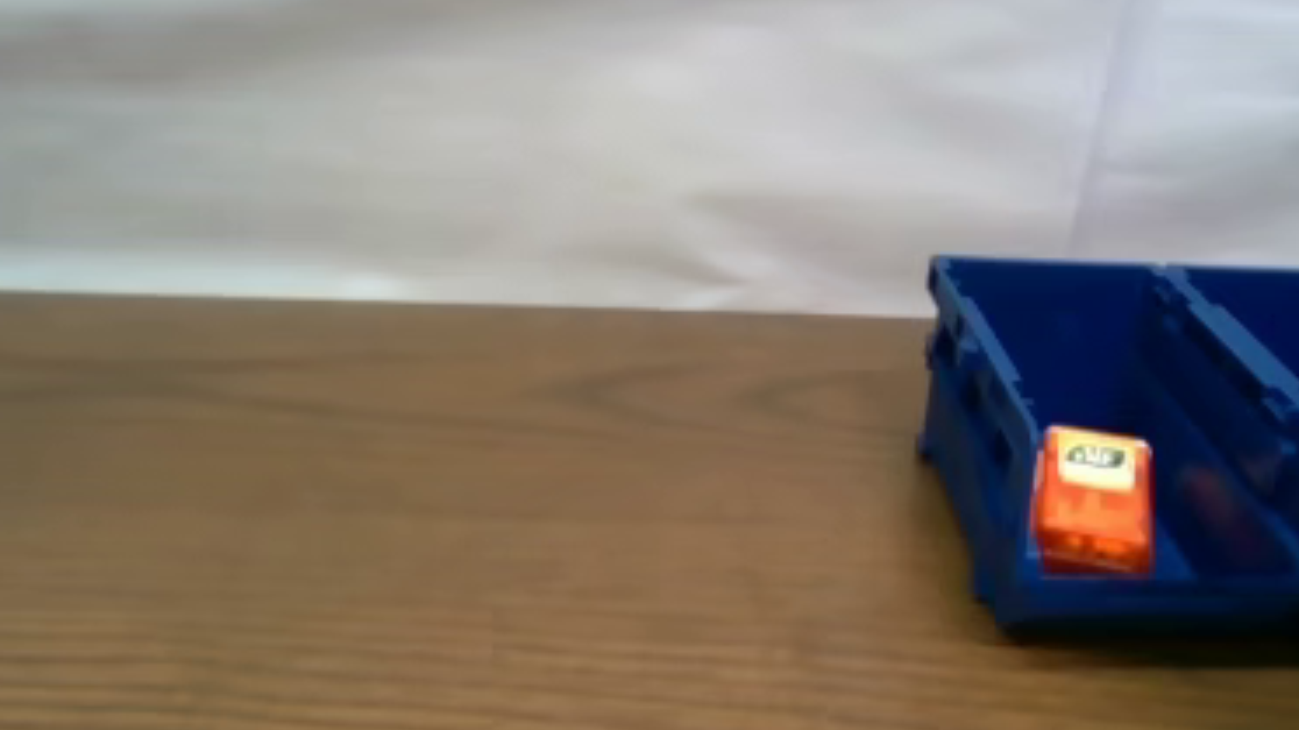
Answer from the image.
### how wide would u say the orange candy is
About 3.9 cm.

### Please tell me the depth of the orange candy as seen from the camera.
About 39.3 cm.

